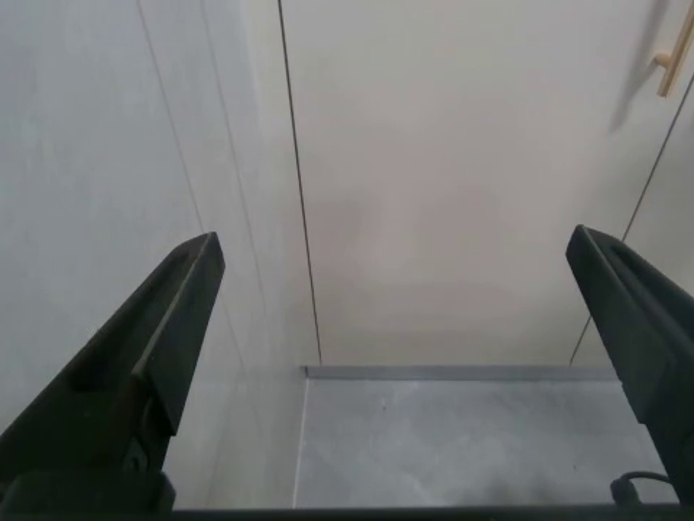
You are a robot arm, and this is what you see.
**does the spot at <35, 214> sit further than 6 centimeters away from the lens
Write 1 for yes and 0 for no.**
1

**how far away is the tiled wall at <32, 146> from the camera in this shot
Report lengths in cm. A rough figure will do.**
Around 15 centimeters.

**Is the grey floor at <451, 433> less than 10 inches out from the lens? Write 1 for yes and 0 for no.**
0

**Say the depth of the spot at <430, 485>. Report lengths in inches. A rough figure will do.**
Around 27 inches.

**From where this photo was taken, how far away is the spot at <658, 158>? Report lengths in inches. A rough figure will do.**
Around 20 inches.

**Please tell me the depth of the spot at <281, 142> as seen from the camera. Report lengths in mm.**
Around 497 millimeters.

